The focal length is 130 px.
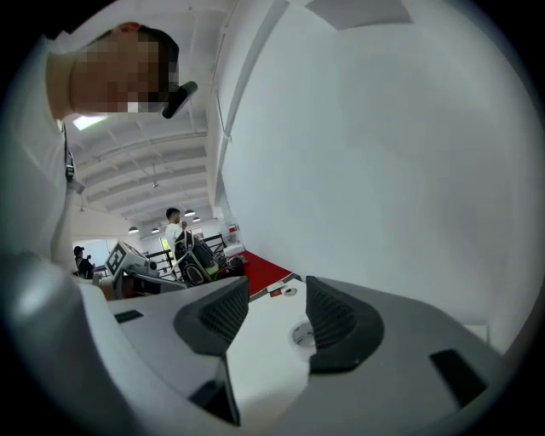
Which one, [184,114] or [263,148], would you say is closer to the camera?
[263,148]

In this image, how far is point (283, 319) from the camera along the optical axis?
0.416 meters

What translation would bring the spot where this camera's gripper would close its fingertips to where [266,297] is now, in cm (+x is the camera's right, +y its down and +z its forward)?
(-2.3, 36.5, 48.8)

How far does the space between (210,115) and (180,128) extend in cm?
98.4

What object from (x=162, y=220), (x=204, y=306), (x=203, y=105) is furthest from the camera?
(x=162, y=220)

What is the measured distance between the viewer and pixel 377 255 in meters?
0.316

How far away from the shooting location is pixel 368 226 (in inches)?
13.16

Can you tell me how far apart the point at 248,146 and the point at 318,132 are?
707 mm

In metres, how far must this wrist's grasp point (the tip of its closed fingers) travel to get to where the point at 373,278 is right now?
0.433

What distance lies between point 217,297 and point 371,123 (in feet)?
1.507

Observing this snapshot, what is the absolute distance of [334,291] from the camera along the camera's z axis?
7.2 cm

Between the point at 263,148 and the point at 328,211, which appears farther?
the point at 263,148

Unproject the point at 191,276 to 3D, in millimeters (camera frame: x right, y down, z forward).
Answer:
(-603, 452, 819)

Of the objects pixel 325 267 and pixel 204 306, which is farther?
pixel 325 267

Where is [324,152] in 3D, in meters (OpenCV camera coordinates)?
(0.188, -0.227, 0.411)

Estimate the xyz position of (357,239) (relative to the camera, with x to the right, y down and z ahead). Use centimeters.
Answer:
(28.1, 7.8, 37.5)

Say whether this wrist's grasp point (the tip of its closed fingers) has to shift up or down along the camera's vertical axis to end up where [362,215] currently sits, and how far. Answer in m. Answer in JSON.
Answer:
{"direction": "up", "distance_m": 0.053}

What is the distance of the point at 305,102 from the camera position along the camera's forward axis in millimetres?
406

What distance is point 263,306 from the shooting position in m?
0.524

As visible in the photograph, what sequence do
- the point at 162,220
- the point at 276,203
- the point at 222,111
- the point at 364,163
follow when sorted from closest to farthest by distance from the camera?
the point at 364,163 < the point at 276,203 < the point at 222,111 < the point at 162,220

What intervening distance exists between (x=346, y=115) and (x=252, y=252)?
1.537 meters

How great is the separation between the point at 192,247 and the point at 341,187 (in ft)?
3.267

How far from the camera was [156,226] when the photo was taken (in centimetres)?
524.9

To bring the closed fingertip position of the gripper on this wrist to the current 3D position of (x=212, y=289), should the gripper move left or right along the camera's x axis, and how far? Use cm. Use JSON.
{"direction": "left", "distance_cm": 3.4}

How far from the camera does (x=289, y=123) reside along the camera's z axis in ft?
1.692

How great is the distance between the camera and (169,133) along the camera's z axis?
2.064 meters

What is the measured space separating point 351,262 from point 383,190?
0.887 ft
